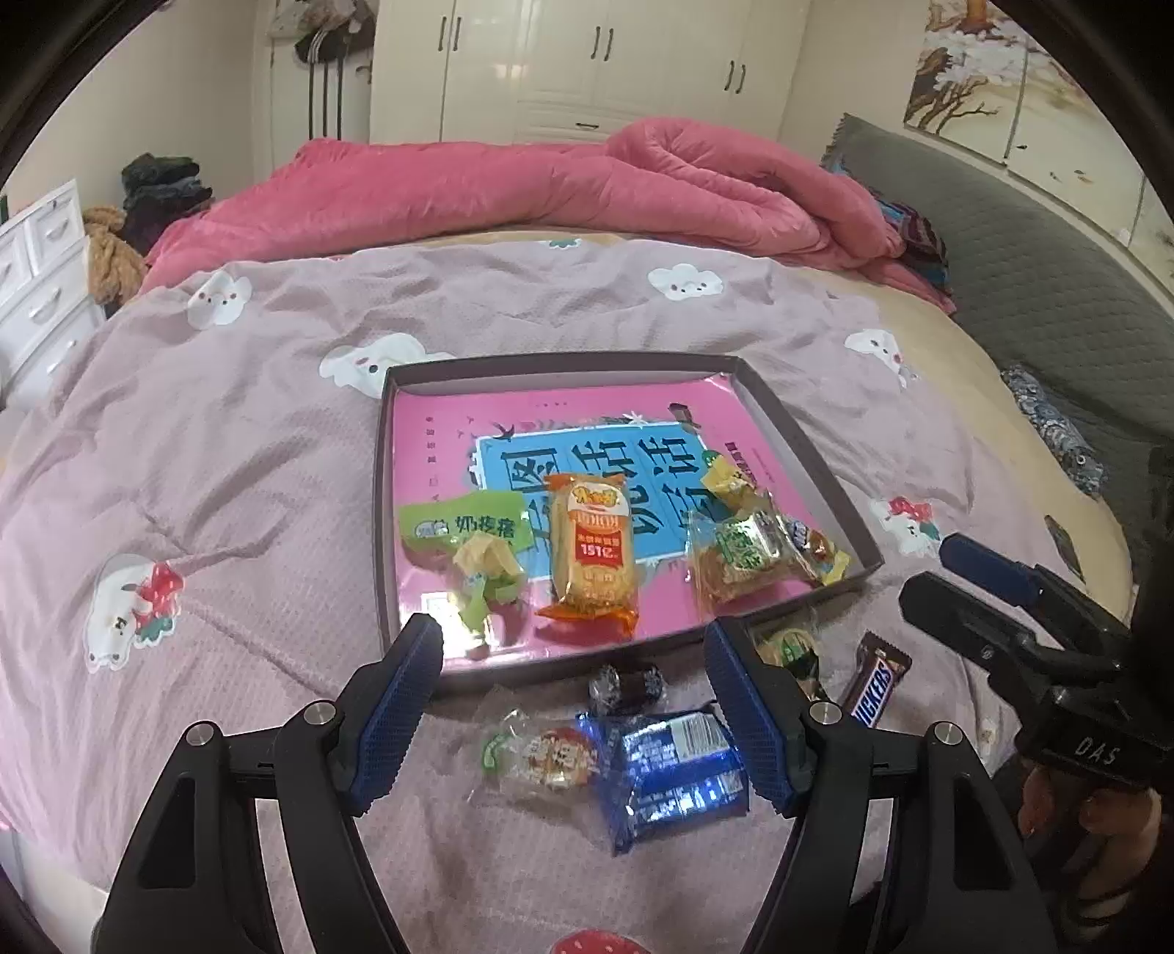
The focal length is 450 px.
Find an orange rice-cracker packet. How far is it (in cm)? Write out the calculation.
Position in the image: (593, 555)
Edge pixels: (551, 551), (634, 555)
Span in the image = √((634 - 551)² + (555 - 551)²) = 83 px
Physical span ≈ 4.3 cm
Depth = focal length × physical span / span in the image = 450 × 4.3 / 83 = 23.3 cm
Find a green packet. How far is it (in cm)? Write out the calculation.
Position in the image: (442, 525)
Edge pixels: (398, 520), (529, 521)
Span in the image = √((529 - 398)² + (521 - 520)²) = 131 px
Physical span ≈ 7.5 cm
Depth = focal length × physical span / span in the image = 450 × 7.5 / 131 = 25.8 cm
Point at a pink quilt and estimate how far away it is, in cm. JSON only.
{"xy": [695, 203], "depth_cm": 65.5}
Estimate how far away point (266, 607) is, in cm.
19.8
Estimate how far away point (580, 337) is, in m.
0.392
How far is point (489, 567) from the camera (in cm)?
21.2
